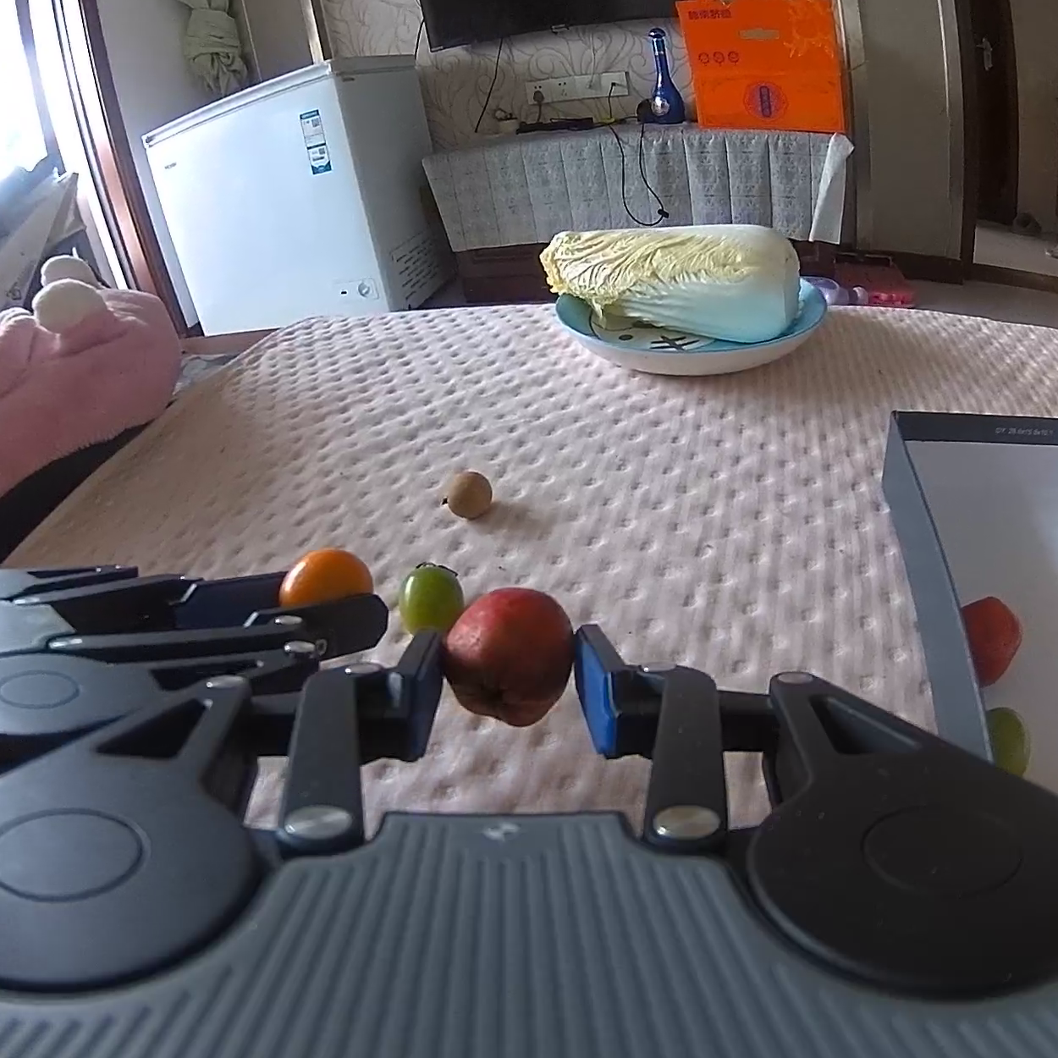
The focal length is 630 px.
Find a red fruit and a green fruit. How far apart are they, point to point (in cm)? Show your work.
Red fruit: at (510, 649), depth ≈ 13.2 cm
Green fruit: at (431, 592), depth ≈ 25.1 cm
Gap in the image plane ≈ 3.2 cm
Depth gap = 25.1 − 13.2 = 11.9 cm
Distance = √(gap in the image plane² + depth gap²) = √(3.2² + 11.9²) = 12.3 cm
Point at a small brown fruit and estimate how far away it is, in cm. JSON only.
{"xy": [468, 489], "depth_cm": 31.3}
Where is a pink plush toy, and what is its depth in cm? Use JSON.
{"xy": [54, 382], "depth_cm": 39.9}
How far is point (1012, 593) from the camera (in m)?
0.200
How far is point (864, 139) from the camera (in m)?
1.511
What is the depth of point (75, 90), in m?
1.519
